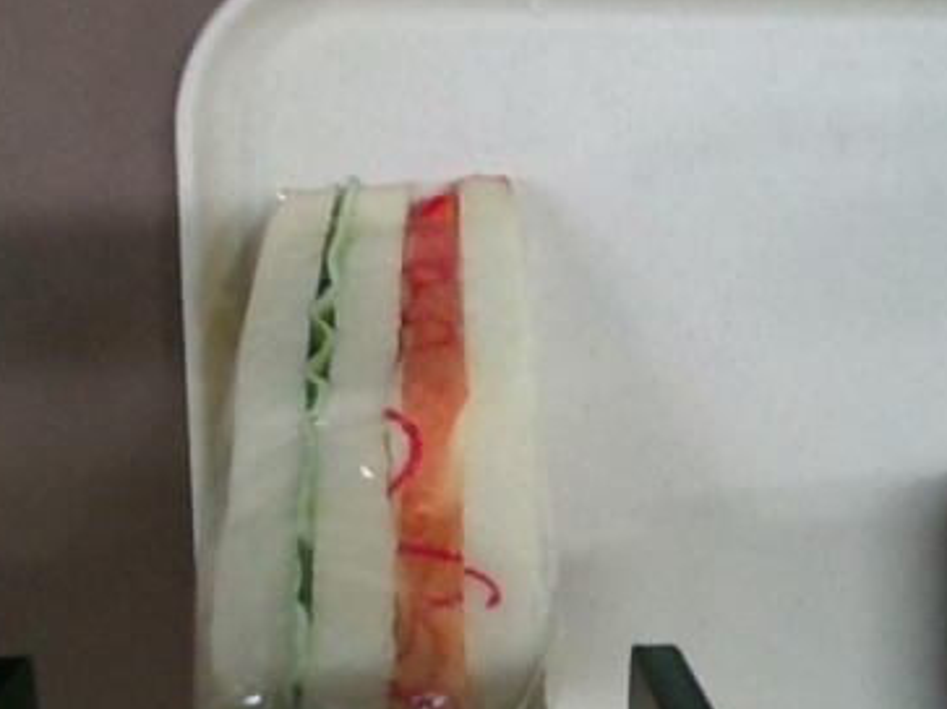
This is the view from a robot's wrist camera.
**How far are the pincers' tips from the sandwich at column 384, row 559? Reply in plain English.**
The fingertips are 36mm from the sandwich at column 384, row 559.

